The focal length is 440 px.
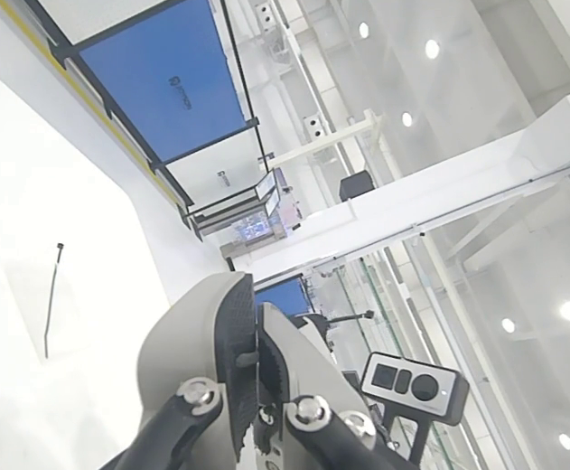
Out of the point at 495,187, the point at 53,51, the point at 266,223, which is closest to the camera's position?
the point at 53,51

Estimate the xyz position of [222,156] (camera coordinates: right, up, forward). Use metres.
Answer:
(-0.526, 0.629, 3.532)

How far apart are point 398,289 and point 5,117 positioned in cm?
516.8

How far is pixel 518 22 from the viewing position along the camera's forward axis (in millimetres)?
3437

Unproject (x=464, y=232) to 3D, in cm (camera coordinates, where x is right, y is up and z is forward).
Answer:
(188.8, -0.5, 455.8)

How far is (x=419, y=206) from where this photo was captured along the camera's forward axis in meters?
3.22

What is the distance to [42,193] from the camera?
451 millimetres

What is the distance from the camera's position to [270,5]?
548.9 cm

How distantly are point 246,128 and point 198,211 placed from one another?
1015 mm

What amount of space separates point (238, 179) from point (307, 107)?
2.04m

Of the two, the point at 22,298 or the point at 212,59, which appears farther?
the point at 212,59

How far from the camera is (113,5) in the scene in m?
2.24

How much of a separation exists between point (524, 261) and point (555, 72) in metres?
1.58

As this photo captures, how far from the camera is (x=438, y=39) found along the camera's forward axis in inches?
163.46

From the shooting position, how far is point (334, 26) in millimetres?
5699

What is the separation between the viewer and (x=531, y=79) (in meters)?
3.44

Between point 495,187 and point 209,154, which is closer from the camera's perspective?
point 495,187

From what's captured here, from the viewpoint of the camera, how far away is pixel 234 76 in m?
2.85

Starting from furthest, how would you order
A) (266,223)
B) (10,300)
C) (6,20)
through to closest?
(266,223) → (6,20) → (10,300)

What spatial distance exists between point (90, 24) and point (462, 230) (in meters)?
3.83

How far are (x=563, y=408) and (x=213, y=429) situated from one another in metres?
4.83

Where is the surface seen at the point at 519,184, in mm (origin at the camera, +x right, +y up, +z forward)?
(1630, 327, 3096)
